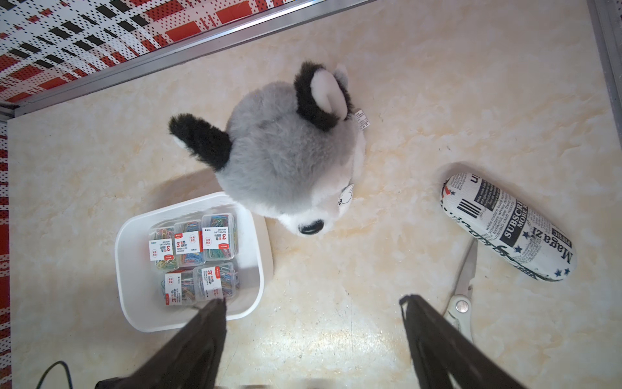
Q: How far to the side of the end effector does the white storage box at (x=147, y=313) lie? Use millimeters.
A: 267 mm left.
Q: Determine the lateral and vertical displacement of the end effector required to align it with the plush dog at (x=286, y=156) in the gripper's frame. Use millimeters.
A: 18 mm left, 45 mm up.
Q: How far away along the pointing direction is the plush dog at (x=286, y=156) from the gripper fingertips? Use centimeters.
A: ~6.8 cm.
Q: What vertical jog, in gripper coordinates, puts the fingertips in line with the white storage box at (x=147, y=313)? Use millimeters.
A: 231 mm down.
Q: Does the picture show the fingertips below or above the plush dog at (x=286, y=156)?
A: Below.
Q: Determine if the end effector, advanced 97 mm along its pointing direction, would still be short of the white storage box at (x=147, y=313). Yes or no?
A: Yes.
